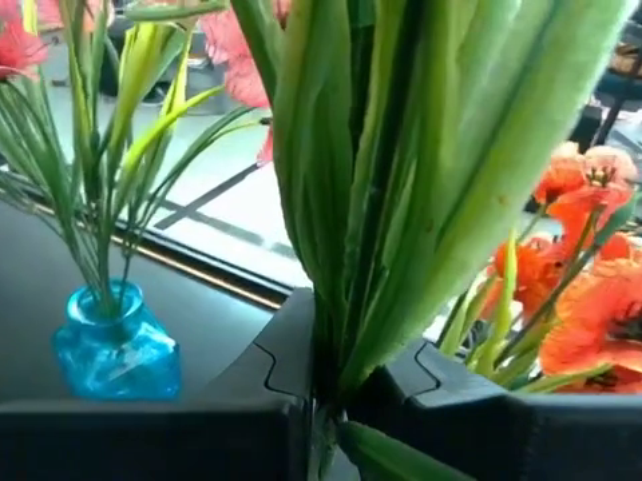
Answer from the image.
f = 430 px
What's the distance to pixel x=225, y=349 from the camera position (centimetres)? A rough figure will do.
42
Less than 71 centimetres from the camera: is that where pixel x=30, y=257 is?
Yes
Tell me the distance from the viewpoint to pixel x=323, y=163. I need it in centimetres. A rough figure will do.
7
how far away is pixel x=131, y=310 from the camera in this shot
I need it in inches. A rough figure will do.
11
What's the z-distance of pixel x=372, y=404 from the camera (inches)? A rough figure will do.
3
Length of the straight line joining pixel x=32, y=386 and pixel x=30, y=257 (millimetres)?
200
